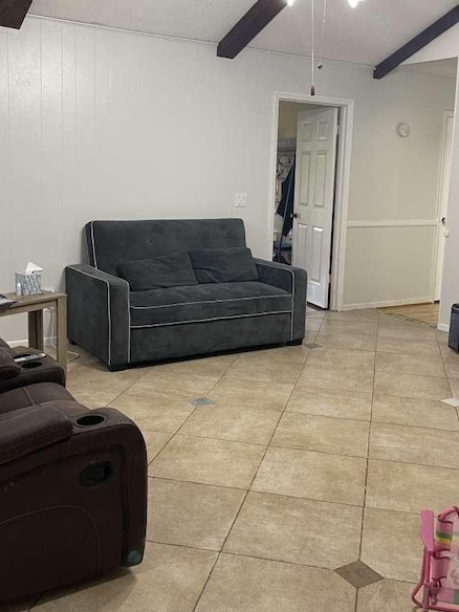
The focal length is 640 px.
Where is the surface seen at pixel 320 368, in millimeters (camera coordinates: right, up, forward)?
(663, -451, 4714)

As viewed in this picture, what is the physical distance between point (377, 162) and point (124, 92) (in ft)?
8.89

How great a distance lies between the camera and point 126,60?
16.3ft

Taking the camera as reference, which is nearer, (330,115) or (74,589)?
(74,589)

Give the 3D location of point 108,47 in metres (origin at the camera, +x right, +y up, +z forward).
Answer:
(-0.94, 2.00, 4.88)

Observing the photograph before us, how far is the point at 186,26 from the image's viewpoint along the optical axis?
501 centimetres

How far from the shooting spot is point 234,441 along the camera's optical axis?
3.44m

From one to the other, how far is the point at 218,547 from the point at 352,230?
14.5 feet

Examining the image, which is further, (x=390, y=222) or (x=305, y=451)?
(x=390, y=222)

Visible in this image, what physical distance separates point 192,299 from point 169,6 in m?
2.19

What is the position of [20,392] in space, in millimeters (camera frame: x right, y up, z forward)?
(-879, -360, 2783)

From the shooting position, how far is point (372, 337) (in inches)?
219

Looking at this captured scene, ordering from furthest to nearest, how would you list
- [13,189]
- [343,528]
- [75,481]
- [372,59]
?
[372,59] > [13,189] > [343,528] > [75,481]

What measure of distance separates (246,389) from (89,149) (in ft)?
7.35

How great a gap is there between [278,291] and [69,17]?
258cm

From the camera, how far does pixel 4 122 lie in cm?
456

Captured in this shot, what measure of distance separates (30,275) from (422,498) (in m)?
2.79

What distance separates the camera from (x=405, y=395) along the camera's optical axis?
4.19 m

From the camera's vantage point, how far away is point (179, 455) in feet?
10.7

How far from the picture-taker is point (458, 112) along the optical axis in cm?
544

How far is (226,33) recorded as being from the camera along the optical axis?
5.22 metres

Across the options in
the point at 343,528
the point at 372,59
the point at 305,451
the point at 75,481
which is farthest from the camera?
the point at 372,59

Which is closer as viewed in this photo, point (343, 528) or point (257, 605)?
point (257, 605)
